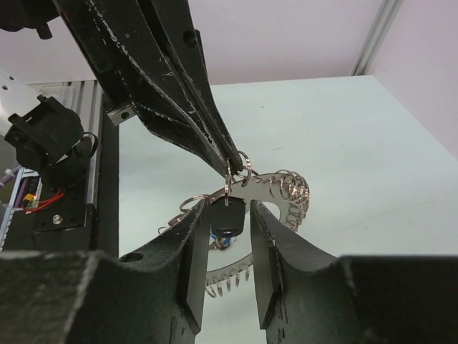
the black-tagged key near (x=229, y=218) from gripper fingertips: 3 cm.
